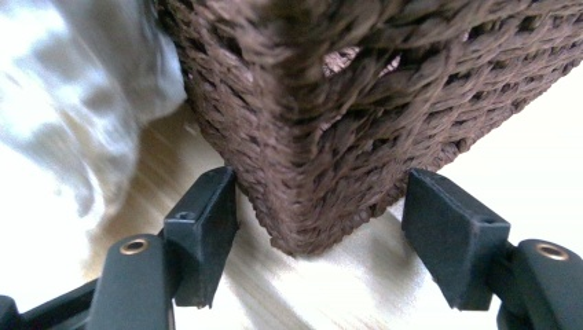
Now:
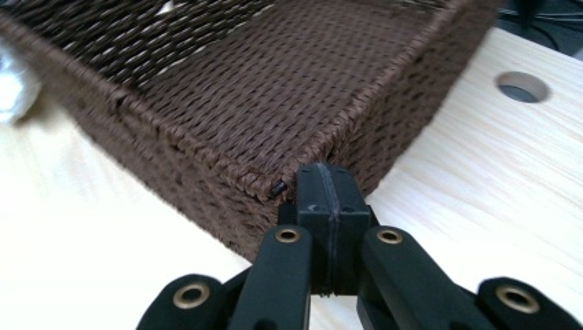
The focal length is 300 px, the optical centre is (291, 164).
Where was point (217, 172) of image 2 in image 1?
moved
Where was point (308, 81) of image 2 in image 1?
out of view
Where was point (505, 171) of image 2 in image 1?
out of view
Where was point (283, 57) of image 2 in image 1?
out of view
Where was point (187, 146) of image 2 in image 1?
moved
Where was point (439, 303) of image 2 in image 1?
on the gripper
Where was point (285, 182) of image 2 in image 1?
moved
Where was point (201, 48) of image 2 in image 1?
out of view
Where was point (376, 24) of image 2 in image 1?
out of view
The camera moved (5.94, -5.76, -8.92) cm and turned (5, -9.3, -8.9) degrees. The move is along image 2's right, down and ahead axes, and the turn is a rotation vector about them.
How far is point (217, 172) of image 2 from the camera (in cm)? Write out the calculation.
In image 1: it moved, so can't triangulate
Depth by eye ≈ 10.6 cm
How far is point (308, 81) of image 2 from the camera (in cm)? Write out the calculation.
In image 1: out of view, so can't triangulate
Depth by eye ≈ 30.9 cm
